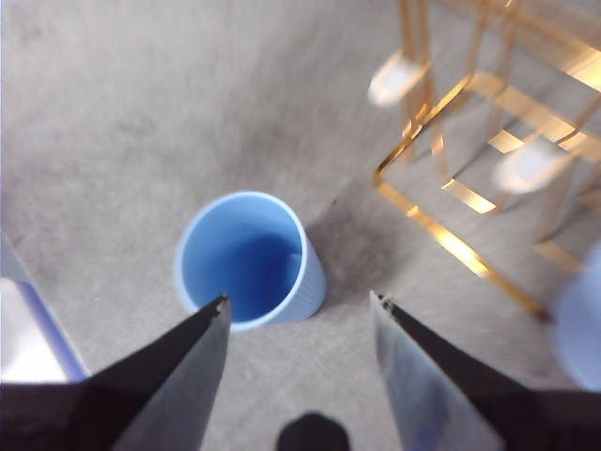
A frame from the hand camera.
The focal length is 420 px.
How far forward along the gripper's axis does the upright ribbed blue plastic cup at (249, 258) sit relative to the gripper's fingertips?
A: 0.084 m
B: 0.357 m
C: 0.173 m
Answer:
C
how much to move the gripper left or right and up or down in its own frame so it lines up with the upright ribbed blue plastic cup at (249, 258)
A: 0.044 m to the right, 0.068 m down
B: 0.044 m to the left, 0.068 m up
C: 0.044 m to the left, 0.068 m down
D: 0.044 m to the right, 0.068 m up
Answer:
C
